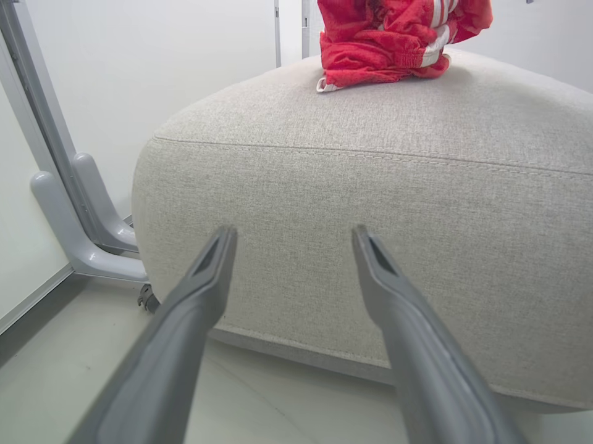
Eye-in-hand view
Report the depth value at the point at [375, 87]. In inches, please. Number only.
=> 12.0
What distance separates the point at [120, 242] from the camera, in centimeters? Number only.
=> 59.4
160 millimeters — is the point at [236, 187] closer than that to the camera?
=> no
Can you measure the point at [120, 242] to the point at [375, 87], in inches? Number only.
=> 21.4
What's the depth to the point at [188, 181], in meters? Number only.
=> 0.280
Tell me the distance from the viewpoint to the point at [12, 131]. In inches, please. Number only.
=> 16.2
